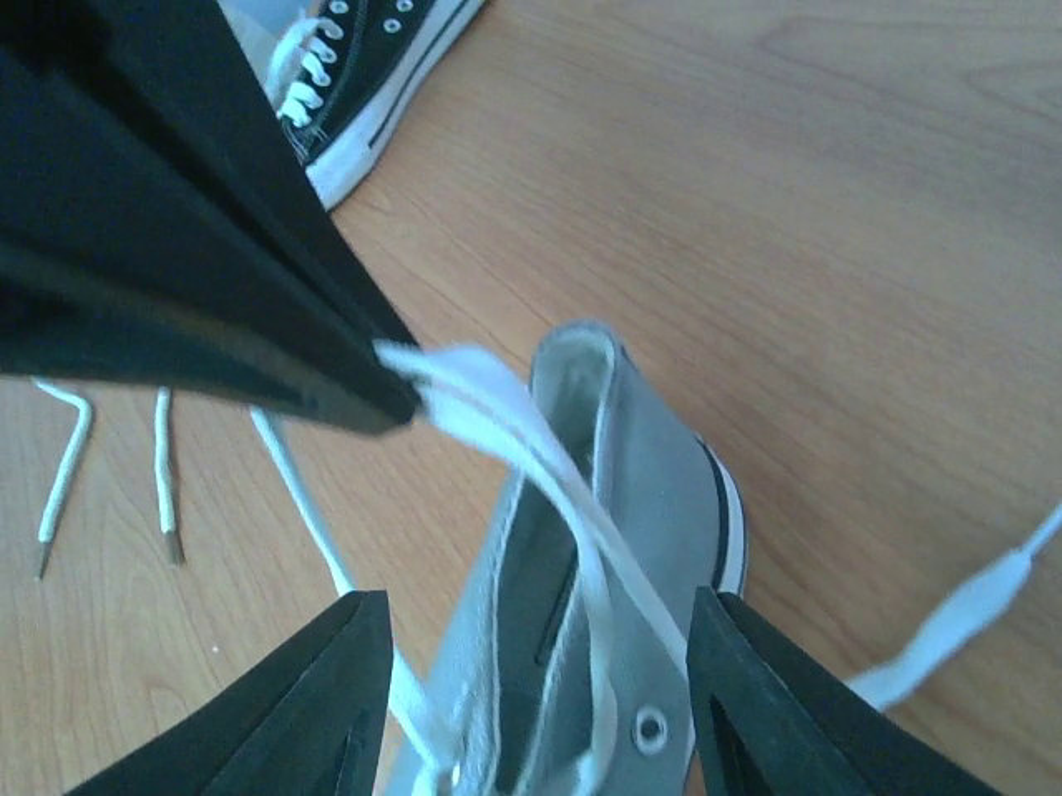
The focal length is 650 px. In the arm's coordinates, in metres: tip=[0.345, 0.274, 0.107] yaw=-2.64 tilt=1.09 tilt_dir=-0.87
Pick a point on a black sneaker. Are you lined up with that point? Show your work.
Black sneaker: pixel (370, 50)
Spot straight below the gripper: (613, 679)
Gap right in the picture ≈ -0.126 m
Gap up in the picture ≈ 0.346 m
Picture right, in the arm's axes = (cos(yaw), sin(yaw)) = (cos(-2.64), sin(-2.64)) = (-0.877, -0.481)
Picture up, in the arm's axes = (-sin(yaw), cos(yaw)) = (0.481, -0.877)
Move = gap right * picture right + gap up * picture up = -0.126 * (-0.877, -0.481) + 0.346 * (0.481, -0.877) = (0.277, -0.243) m
New position = tip + move = (0.345, 0.274) + (0.277, -0.243) = (0.622, 0.031) m
Distance to move = sqrt(0.277^2 + (-0.243)^2) = 0.368 m
Lined up (within 0.02 m)? 0.368 >= 0.02, so no
